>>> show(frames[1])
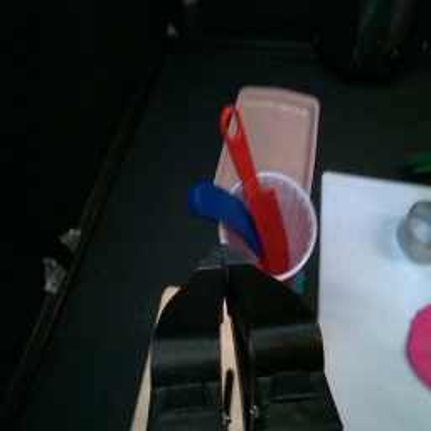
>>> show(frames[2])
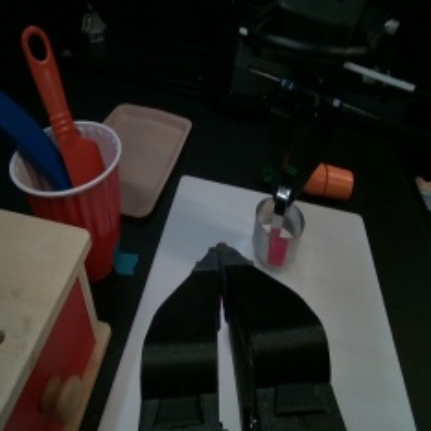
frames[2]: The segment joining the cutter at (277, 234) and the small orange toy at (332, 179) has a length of sixteen centimetres.
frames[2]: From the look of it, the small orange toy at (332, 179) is forty-one centimetres from the camera.
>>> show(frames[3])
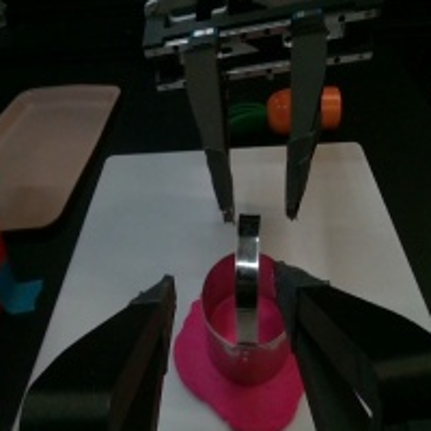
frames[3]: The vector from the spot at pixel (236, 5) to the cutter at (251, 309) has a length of thirteen centimetres.
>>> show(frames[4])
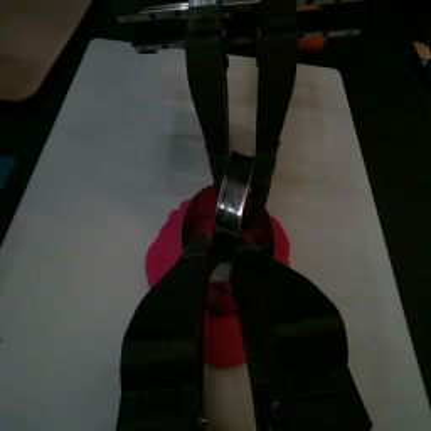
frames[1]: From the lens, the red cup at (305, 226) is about twenty-eight centimetres away.
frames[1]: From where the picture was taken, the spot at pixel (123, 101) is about forty-eight centimetres away.
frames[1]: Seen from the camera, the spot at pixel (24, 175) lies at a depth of thirty-two centimetres.
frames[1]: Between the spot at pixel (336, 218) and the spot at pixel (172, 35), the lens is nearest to the spot at pixel (336, 218).
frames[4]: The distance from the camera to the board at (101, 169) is eighteen centimetres.
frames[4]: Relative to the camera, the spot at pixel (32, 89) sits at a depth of nineteen centimetres.
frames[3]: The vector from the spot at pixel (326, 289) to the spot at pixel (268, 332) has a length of nine centimetres.
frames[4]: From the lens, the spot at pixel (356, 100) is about twenty-two centimetres away.
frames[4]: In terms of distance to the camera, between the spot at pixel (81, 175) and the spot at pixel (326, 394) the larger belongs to the spot at pixel (81, 175).
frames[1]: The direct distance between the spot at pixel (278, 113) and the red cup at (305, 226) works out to twenty-three centimetres.
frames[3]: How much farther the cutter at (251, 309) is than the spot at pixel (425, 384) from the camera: eight centimetres.
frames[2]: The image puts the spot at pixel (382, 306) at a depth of thirty-three centimetres.
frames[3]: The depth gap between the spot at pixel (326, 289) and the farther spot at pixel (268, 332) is nine centimetres.
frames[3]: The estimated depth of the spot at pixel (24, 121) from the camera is forty-three centimetres.
